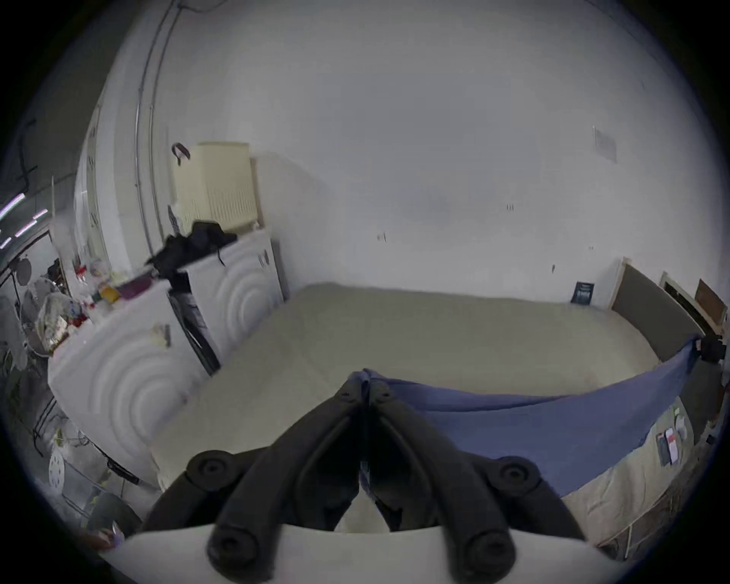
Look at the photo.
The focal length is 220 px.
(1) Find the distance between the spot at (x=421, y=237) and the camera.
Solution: 103.2 centimetres
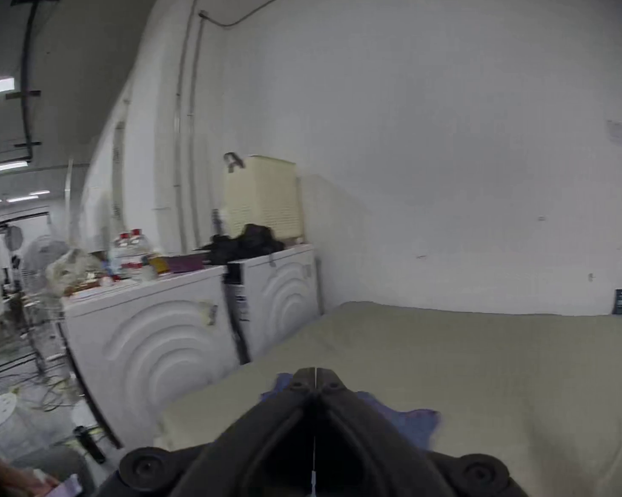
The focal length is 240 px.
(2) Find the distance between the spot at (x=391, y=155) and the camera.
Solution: 118.4 centimetres
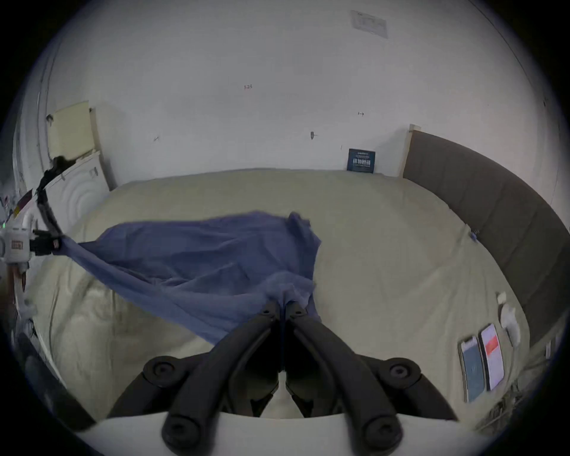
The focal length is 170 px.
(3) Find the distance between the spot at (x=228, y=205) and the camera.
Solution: 54.6 centimetres
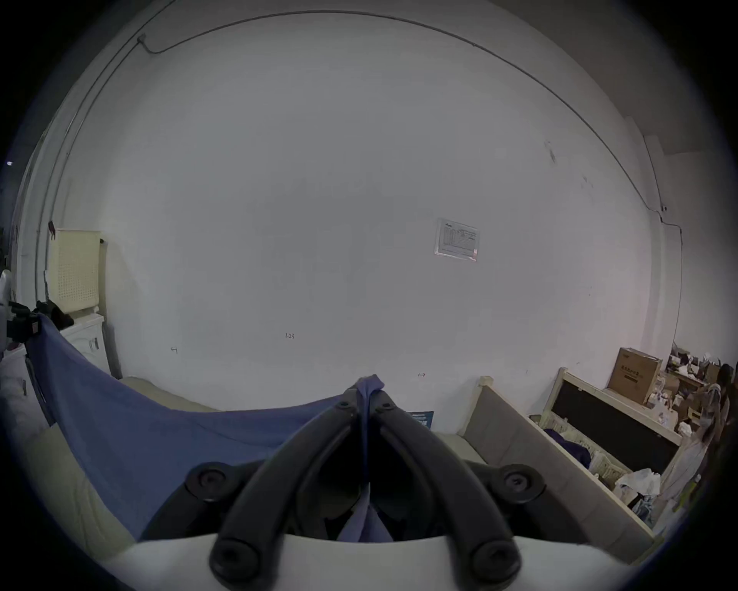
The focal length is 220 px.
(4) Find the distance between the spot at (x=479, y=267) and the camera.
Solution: 93.6 centimetres
